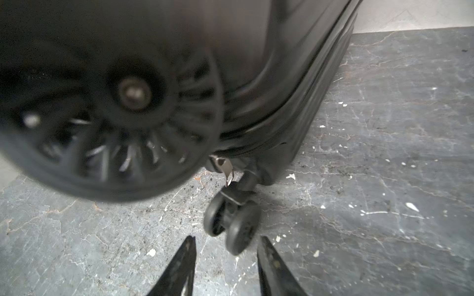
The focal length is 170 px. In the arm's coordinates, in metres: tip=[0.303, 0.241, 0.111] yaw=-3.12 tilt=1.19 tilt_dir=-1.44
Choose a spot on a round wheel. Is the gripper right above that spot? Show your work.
Round wheel: at (241, 231)
Spot straight below the gripper: (256, 268)
Offset right in the image ≈ -0.003 m
Offset up in the image ≈ 0.018 m
Image right, in the arm's axes = (cos(yaw), sin(yaw)) = (cos(-3.12), sin(-3.12)) = (-1.000, -0.022)
Image up, in the arm's axes = (-sin(yaw), cos(yaw)) = (0.022, -1.000)
Move = offset right * image right + offset up * image up = -0.003 * (-1.000, -0.022) + 0.018 * (0.022, -1.000) = (0.003, -0.018) m
Target = tip + move = (0.303, 0.241) + (0.003, -0.018) = (0.306, 0.223) m
Distance to move = sqrt(0.003^2 + (-0.018)^2) = 0.018 m
Lined up (within 0.02 m)? 0.018 < 0.02, so yes
